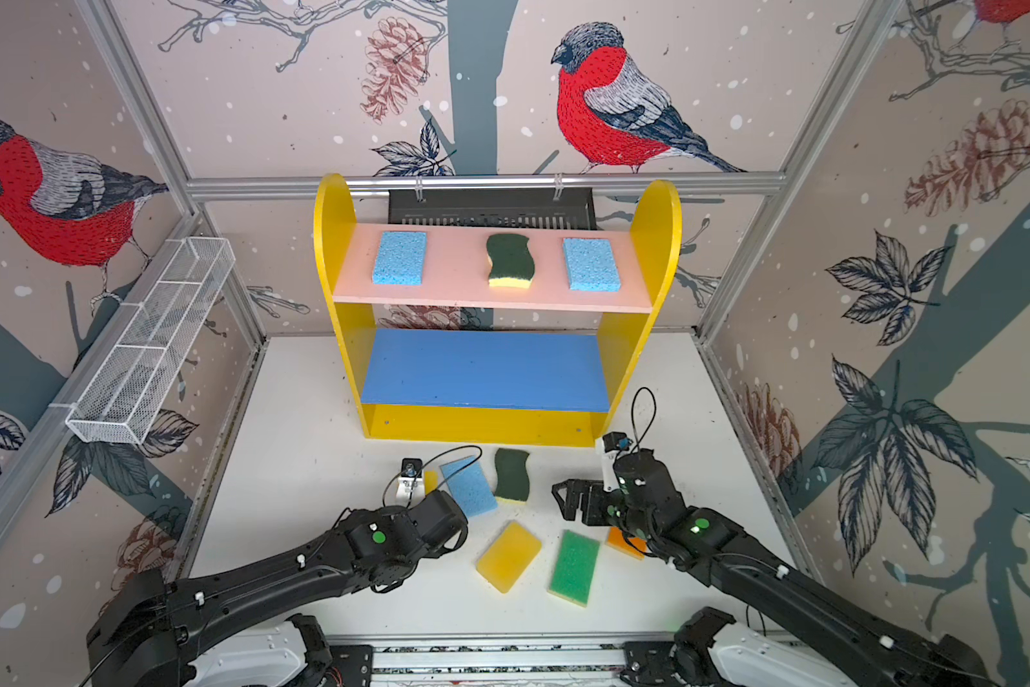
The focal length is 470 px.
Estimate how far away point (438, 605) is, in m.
0.817
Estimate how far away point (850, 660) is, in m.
0.448
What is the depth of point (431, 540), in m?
0.608
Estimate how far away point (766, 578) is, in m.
0.514
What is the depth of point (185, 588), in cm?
44.2
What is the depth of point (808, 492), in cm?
91.0
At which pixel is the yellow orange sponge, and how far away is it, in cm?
(511, 550), 87.7 cm
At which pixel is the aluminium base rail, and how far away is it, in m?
(386, 667), 0.762 m
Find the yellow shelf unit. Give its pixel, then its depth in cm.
(511, 384), 94.2 cm
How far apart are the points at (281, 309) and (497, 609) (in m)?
0.872
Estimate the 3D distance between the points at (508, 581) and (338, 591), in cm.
41.1
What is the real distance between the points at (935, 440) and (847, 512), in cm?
22.2
